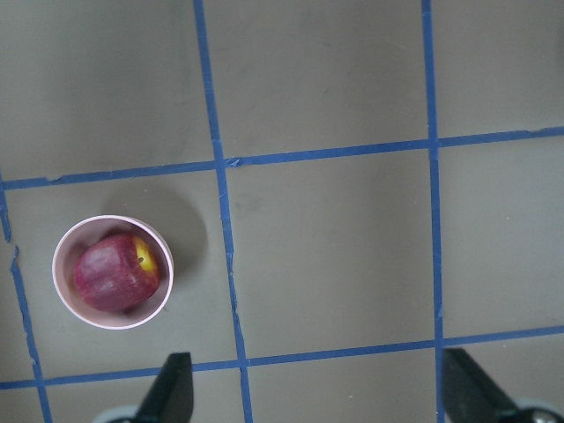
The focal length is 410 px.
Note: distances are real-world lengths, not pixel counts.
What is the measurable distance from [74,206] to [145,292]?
13.3cm

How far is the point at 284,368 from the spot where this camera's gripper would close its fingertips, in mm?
358

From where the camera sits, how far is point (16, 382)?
0.488 metres

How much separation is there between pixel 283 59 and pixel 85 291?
0.310 meters

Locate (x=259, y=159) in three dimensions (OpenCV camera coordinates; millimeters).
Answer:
(-26, -59, 450)

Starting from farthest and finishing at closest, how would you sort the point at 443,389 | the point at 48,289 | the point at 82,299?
the point at 48,289
the point at 82,299
the point at 443,389

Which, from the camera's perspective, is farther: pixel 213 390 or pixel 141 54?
pixel 213 390

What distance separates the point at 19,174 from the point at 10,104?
7.4 centimetres

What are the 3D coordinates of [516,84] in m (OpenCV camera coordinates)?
(0.254, -0.140, 0.443)

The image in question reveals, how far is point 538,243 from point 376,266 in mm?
191

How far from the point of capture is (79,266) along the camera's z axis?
0.405 m

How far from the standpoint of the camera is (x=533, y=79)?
0.443 meters

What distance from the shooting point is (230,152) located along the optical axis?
448mm

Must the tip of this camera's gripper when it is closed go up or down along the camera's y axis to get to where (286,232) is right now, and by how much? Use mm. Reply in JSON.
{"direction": "up", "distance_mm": 36}

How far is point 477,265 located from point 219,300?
0.303m

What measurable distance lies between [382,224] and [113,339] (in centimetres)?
34.2

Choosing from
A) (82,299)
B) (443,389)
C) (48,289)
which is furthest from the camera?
(48,289)

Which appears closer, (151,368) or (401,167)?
(401,167)

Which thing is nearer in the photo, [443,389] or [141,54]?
[443,389]

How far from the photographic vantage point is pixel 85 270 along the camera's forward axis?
15.82 inches

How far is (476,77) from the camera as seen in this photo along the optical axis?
441 mm

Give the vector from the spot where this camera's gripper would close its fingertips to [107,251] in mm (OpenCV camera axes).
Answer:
(-184, -20, 241)

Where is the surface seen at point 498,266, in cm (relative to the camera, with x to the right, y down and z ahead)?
(25.2, 6.3, 47.9)

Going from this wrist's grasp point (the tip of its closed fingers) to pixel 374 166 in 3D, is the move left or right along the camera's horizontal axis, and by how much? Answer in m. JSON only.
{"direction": "right", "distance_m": 0.089}

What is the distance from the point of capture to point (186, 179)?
0.452 metres

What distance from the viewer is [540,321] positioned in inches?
19.38

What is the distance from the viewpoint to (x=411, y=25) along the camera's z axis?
0.430 m
